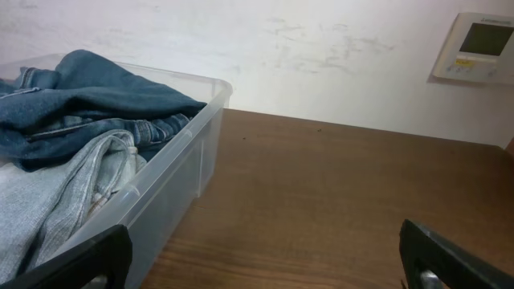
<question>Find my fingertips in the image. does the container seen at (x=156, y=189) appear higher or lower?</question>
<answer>Higher.</answer>
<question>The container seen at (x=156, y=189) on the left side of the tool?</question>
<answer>Yep.</answer>
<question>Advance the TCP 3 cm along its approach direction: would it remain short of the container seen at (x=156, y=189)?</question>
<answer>Yep.</answer>
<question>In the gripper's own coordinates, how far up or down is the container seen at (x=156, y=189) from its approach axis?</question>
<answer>Down 3.4 cm.</answer>
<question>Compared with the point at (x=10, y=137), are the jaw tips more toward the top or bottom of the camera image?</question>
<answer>Bottom.</answer>
